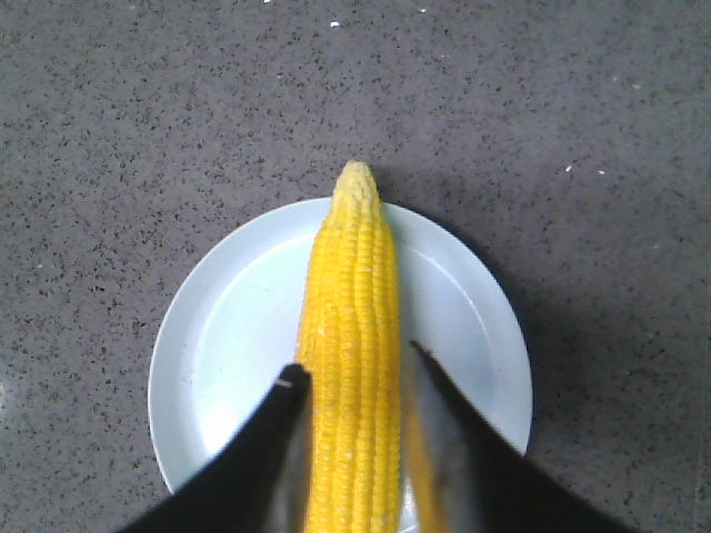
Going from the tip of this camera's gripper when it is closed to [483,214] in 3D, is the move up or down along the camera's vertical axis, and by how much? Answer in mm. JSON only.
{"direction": "up", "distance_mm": 52}

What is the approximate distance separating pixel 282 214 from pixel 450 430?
0.204 meters

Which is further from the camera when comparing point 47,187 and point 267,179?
point 47,187

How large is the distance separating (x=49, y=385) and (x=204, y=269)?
0.371ft

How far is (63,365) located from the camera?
0.303 metres

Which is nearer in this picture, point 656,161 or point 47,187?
point 656,161

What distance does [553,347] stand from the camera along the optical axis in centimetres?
26.2

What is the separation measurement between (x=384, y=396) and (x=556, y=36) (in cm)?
21.0

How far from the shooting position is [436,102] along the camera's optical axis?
29.7 centimetres

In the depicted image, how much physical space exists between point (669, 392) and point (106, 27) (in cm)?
37.2

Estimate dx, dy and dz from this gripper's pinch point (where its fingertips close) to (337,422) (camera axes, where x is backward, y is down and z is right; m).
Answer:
(-0.105, 0.036, -0.009)

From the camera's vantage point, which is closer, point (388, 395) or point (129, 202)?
point (388, 395)

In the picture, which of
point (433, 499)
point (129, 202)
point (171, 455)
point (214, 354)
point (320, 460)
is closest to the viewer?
point (433, 499)

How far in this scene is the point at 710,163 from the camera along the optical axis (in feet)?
0.878

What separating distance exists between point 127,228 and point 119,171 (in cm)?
3.5

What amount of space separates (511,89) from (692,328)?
0.146 meters

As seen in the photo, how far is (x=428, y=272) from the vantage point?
270mm

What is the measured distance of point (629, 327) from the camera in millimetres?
259

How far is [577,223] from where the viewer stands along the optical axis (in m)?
0.272

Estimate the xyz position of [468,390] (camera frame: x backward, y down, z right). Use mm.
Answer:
(-259, 65, 55)

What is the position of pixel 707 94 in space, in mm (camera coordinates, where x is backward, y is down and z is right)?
(-275, -79, 177)

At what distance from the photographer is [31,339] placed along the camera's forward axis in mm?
309

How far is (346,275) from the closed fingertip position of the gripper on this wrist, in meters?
0.125

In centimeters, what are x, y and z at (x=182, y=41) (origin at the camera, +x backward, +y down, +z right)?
(-33.2, -12.8, -10.2)

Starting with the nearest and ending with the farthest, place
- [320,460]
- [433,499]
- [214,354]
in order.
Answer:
1. [433,499]
2. [320,460]
3. [214,354]

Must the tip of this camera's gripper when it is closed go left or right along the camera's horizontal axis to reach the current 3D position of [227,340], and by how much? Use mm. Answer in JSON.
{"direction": "left", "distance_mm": 68}

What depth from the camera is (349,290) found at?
9.33 inches
